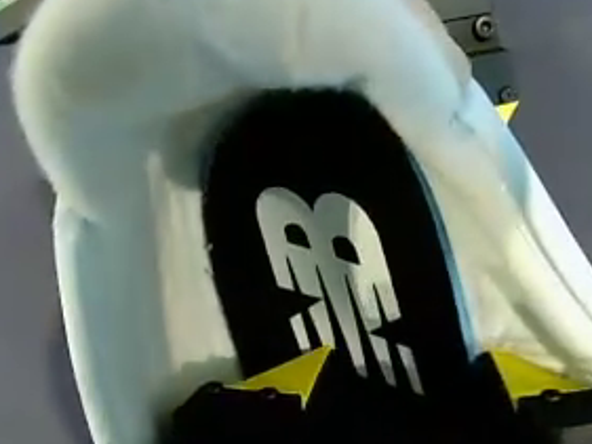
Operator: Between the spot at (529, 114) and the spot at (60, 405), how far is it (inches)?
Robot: 8.5 in
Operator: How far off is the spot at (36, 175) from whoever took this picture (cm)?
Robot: 15.7 cm
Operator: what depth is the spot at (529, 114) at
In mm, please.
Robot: 145 mm
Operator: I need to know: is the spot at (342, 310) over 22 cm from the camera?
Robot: nope
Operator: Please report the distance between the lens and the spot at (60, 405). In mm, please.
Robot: 149 mm
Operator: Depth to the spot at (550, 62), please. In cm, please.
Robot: 14.6 cm
